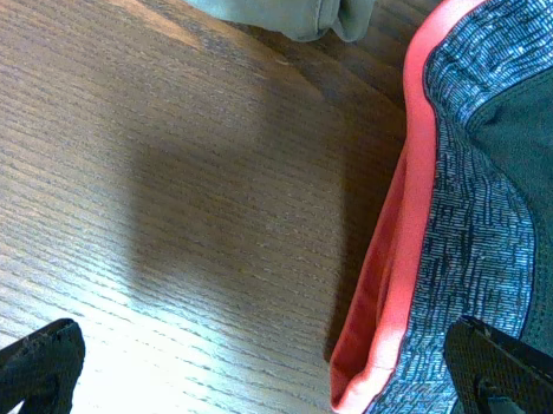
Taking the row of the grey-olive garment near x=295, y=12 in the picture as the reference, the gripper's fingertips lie below it.
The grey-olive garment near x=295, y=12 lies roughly 12.4 cm from the fingertips.
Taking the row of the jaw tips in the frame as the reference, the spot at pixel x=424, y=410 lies below it.
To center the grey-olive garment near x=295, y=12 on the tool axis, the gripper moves 1.2 cm to the right and 7.3 cm up.
